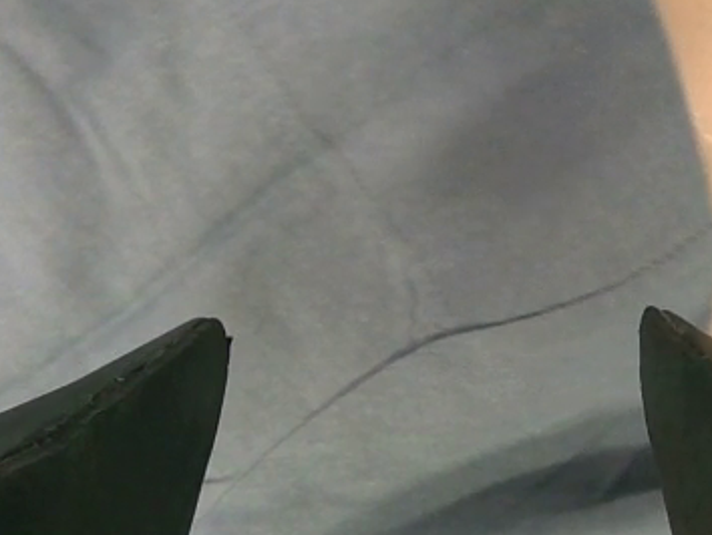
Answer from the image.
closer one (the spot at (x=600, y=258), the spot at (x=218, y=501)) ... The spot at (x=600, y=258)
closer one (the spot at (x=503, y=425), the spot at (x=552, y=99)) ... The spot at (x=552, y=99)
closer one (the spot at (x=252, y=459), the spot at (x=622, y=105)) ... The spot at (x=622, y=105)
